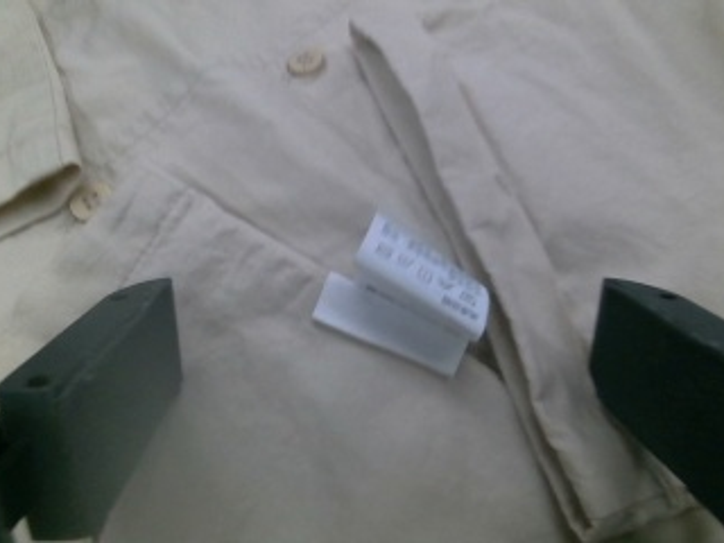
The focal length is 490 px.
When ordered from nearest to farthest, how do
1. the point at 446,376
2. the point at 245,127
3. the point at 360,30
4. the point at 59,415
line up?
the point at 59,415, the point at 446,376, the point at 245,127, the point at 360,30

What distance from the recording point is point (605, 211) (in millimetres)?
120

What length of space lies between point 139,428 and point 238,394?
25 millimetres

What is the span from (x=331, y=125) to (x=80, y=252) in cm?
6.7

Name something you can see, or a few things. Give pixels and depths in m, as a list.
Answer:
- small white folded care label (406, 292): 0.093 m

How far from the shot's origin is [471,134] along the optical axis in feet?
0.411

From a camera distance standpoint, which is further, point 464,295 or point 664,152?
point 664,152

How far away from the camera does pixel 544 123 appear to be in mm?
133

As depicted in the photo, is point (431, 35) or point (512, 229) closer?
point (512, 229)

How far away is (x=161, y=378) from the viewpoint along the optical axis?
78 millimetres

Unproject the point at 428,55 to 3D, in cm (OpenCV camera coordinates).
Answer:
(1.9, -6.3, 14.3)

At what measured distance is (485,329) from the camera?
0.333 ft

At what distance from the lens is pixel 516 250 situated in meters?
0.109

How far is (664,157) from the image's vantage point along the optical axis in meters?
0.128

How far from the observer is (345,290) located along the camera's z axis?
0.104m

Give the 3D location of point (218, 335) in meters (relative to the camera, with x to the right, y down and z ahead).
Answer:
(-0.030, 0.013, 0.100)

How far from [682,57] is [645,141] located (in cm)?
3.7

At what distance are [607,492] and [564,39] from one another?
0.414 feet
